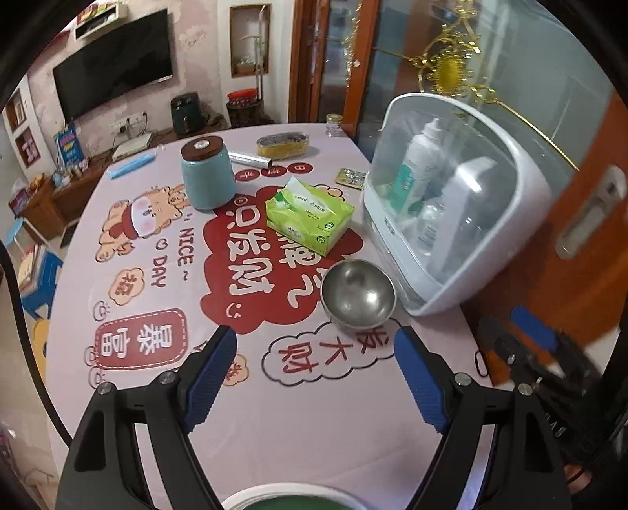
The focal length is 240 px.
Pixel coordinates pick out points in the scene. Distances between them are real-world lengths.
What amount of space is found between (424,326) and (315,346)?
18.5 cm

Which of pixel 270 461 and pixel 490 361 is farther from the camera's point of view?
pixel 490 361

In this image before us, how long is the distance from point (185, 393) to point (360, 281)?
310 millimetres

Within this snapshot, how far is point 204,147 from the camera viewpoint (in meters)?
0.383

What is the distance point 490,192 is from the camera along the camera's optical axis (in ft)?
0.614

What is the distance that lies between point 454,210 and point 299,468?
0.373 meters

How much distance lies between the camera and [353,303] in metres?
0.347

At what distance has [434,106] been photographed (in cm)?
24.5

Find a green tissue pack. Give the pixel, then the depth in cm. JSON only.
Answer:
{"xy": [310, 220], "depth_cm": 39.7}

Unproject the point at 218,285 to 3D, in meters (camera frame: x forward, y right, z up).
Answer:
(0.380, -0.158, -0.032)

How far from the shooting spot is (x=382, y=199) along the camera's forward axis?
354 mm

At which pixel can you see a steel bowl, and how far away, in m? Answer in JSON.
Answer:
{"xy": [358, 294], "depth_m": 0.352}

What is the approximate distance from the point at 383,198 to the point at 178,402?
36.5cm

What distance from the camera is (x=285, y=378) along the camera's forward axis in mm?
309

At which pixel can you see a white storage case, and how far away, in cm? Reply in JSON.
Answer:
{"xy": [451, 204], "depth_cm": 23.0}

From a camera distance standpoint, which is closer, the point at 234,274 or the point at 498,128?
the point at 498,128

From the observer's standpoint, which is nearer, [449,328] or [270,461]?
[270,461]

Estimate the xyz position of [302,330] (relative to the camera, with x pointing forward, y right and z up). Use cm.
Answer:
(35.1, -1.5, -9.5)

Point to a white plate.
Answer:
(291,490)

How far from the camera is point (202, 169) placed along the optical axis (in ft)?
1.277

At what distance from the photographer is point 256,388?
0.973 feet
